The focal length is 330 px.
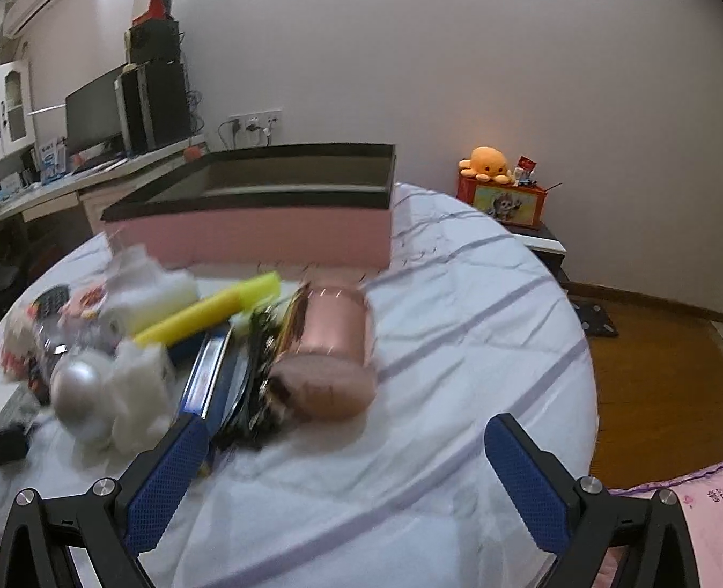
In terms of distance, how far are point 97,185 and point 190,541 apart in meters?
1.274

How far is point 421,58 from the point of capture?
3.401 ft

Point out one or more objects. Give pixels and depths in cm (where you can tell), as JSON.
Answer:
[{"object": "rose-gold cylinder", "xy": [330, 352], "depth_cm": 12.4}, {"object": "striped white cover", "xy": [458, 331], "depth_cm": 18.7}, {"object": "pink box", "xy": [255, 229], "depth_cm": 24.4}, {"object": "wooden floor", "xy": [673, 374]}, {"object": "orange plush", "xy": [491, 164], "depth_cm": 106.1}]

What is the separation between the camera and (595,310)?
1371 millimetres

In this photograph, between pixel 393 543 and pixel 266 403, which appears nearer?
pixel 393 543

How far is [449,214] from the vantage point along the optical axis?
1.126 feet

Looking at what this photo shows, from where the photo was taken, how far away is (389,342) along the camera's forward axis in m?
0.179

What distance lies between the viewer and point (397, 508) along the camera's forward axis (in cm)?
10.1

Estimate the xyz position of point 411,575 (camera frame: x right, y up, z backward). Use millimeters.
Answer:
(18, -91, -79)

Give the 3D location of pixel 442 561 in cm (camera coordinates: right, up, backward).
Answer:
(2.9, -8.9, -8.3)

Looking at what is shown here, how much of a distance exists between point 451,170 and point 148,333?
4.452 feet

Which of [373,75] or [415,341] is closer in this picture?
[415,341]

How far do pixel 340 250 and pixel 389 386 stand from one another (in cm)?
12.4

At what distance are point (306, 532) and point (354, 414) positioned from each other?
0.056 m

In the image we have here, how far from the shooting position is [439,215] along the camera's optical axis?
1.109 feet

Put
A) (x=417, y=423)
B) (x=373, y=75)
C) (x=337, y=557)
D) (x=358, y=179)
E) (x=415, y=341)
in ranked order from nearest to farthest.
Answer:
(x=337, y=557), (x=417, y=423), (x=415, y=341), (x=358, y=179), (x=373, y=75)

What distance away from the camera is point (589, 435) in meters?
0.127

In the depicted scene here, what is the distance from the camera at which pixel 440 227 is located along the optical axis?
31.3cm
